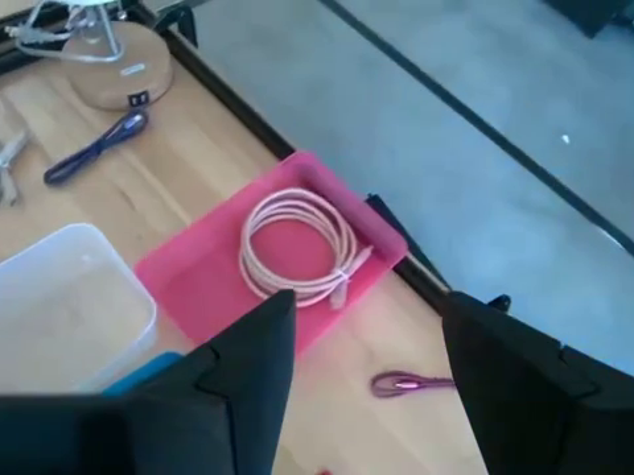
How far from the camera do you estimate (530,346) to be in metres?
0.073

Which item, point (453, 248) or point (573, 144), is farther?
point (573, 144)

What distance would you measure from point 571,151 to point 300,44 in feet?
4.332

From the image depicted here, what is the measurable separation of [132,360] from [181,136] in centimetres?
30.4

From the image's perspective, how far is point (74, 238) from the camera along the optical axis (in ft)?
1.467

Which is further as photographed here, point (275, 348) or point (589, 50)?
point (589, 50)

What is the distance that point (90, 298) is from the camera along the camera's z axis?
0.488m

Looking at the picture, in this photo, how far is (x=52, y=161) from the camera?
0.557m

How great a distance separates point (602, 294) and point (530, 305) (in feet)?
1.072

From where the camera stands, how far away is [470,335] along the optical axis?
3.46 inches

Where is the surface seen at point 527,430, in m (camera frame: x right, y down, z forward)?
(0.034, 0.032, 0.069)

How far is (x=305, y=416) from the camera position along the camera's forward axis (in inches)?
18.44

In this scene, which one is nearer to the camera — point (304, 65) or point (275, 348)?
point (275, 348)

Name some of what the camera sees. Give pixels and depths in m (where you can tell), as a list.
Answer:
- cream cable coil [296,244]
- pink bin [197,284]: 0.513 m

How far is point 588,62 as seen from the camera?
7.196ft

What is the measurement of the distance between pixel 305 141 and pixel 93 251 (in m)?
1.309

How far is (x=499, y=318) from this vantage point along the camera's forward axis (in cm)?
8.6

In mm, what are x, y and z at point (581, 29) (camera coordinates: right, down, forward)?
(1466, -1152, 2301)
